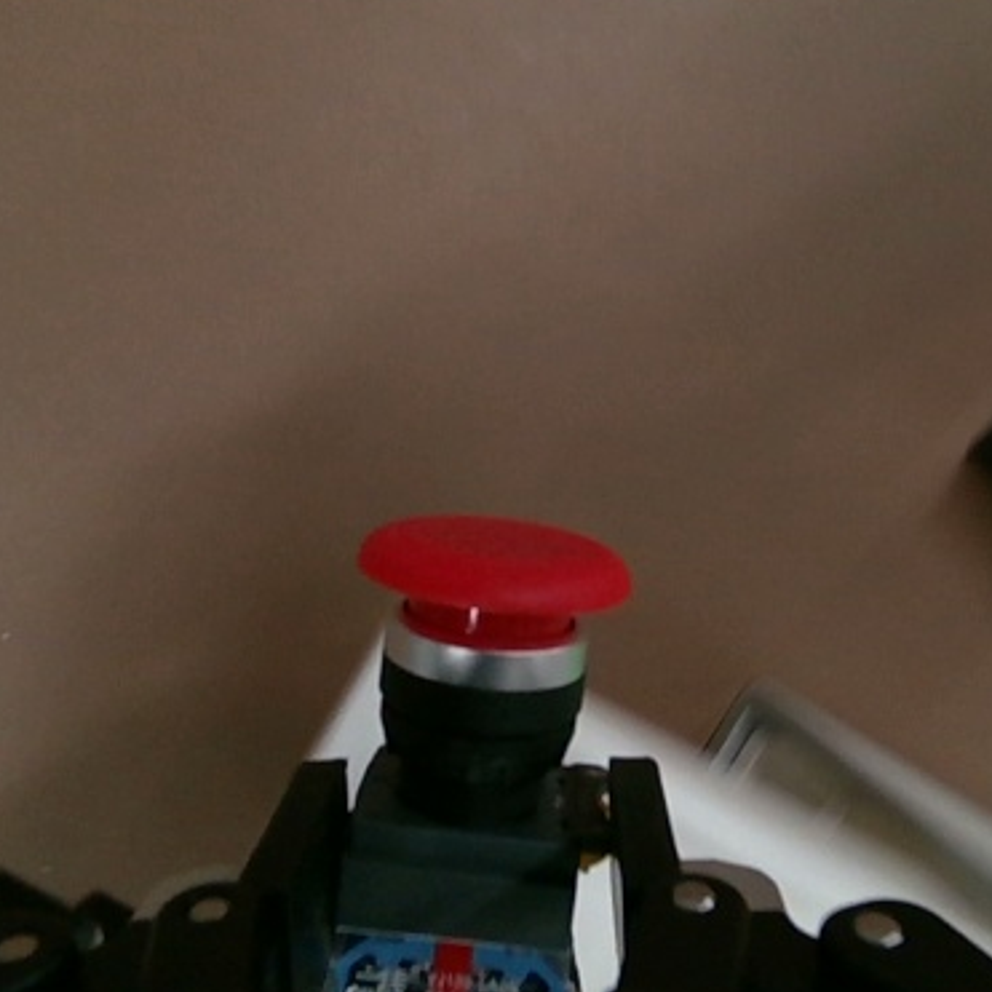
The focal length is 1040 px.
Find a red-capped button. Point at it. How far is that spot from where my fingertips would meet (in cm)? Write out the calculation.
Where the fingertips would meet: pixel (475, 811), depth ≈ 16.4 cm
Red-capped button: pixel (487, 578), depth ≈ 14.1 cm
Ahead = object depth − fingertip depth = 14.1 − 16.4 = -2.3 cm
Right of the fingertips ≈ 0.3 cm
Down from the fingertips ≈ -4.0 cm
Distance = √(ahead² + right² + down²) = √((-2.3)² + 0.3² + (-4.0)²) = 4.6 cm
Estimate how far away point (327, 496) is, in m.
0.410
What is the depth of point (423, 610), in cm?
14.6
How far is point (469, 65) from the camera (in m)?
0.396
